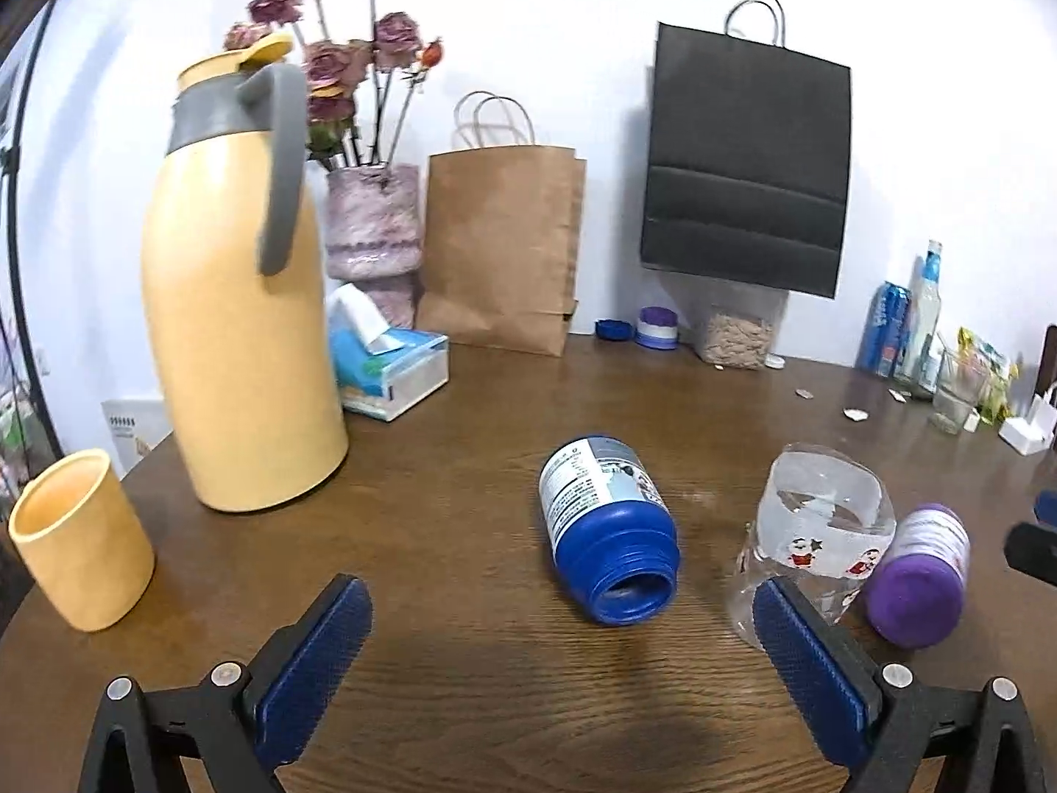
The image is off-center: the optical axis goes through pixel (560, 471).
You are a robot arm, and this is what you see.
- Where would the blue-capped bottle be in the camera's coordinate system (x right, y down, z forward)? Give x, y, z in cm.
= (2.1, 4.0, 19.6)
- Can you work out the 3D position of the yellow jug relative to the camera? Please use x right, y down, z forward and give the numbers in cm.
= (-18.2, -7.8, 20.3)
